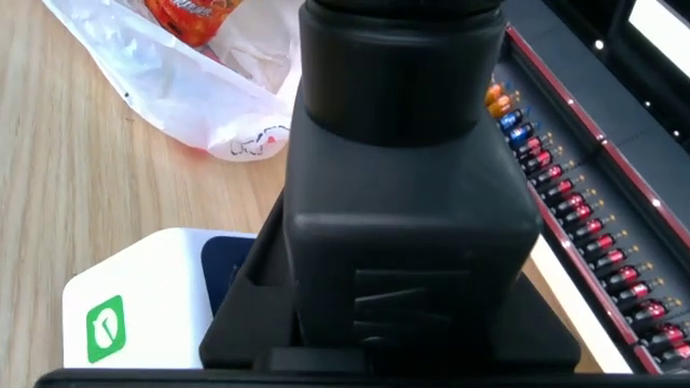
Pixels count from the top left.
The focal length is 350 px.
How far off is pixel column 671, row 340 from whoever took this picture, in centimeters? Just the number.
135.4
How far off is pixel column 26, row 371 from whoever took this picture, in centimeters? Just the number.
11.2
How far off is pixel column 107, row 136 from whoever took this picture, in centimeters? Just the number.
18.6
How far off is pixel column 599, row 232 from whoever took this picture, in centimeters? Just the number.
158.8
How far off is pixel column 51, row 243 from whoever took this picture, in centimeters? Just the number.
13.6
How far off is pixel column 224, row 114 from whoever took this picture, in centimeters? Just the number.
23.8
